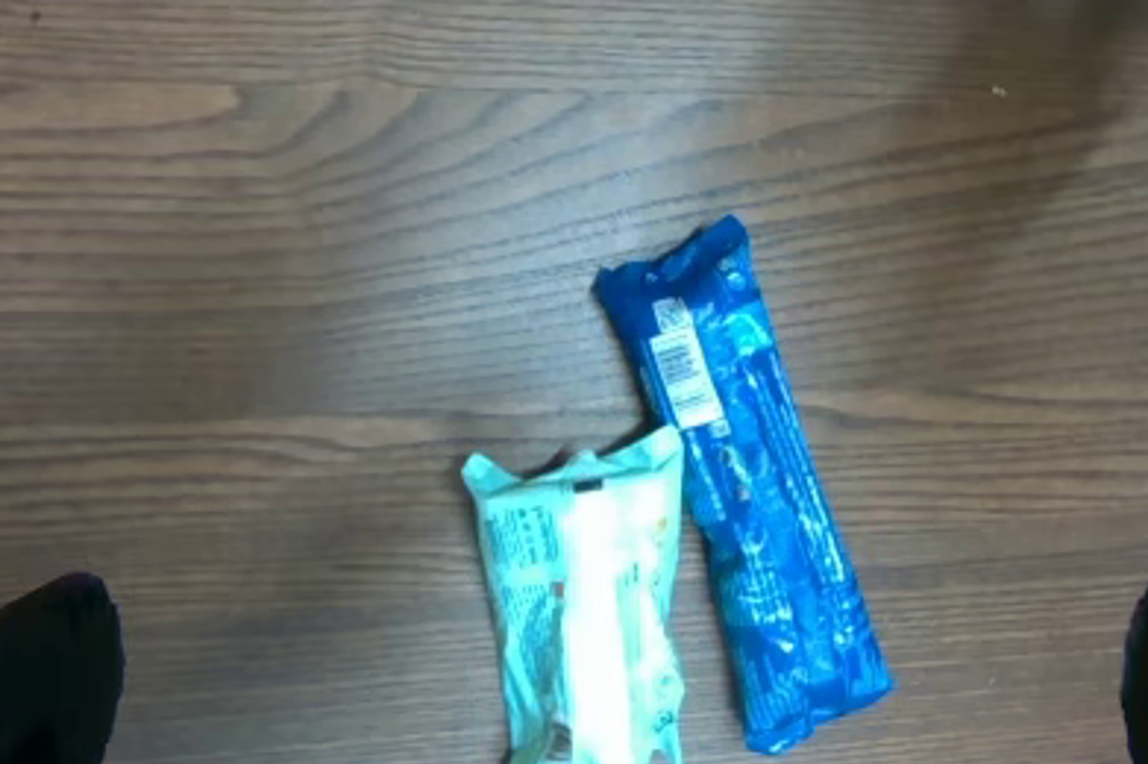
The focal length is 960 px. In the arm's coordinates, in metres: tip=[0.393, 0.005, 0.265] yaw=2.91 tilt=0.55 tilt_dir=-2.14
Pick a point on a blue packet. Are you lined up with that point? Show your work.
Blue packet: at (685, 307)
Where the gripper would land: (462, 427)
Offset right in the picture ≈ 0.078 m
Offset up in the picture ≈ 0.046 m
Picture right, in the arm's axes = (cos(yaw), sin(yaw)) = (cos(2.91), sin(2.91)) = (-0.973, 0.230)
Picture up, in the arm's axes = (-sin(yaw), cos(yaw)) = (-0.230, -0.973)
Move = offset right × picture right + offset up × picture up = 0.078 × (-0.973, 0.230) + 0.046 × (-0.230, -0.973) = (-0.086, -0.027) m
New position = tip + move = (0.393, 0.005) + (-0.086, -0.027) = (0.307, -0.022) m
Length of the move = √((-0.086)² + (-0.027)²) = 0.090 m
Lined up (within 0.02 m)? 0.090 ≥ 0.02, so no
